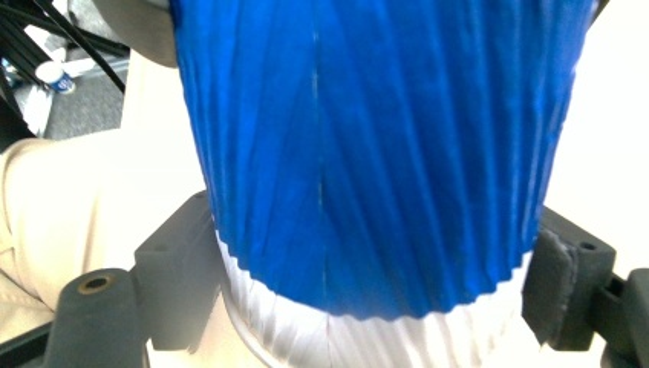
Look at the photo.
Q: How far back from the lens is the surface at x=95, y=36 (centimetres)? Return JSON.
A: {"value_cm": 124.1}
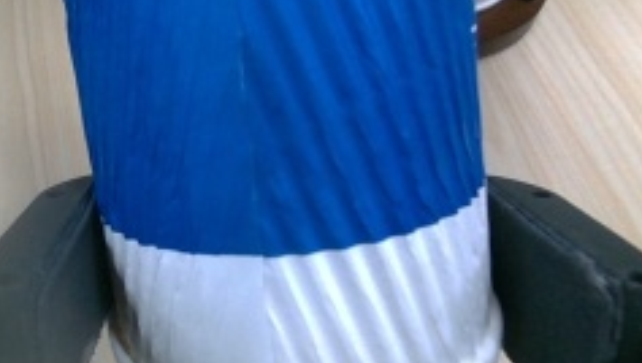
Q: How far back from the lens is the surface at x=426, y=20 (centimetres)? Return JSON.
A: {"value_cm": 6.9}
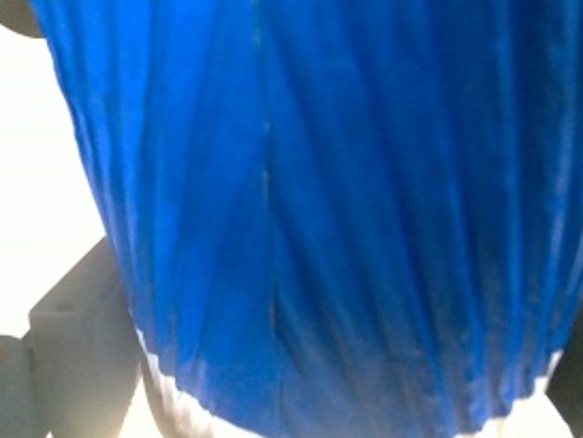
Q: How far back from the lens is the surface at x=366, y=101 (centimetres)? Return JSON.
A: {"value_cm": 4.1}
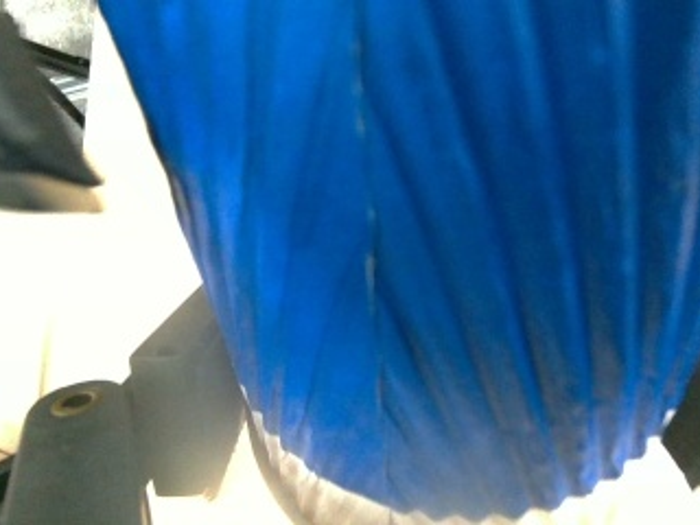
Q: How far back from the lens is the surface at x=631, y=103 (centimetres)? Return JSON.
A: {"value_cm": 3.6}
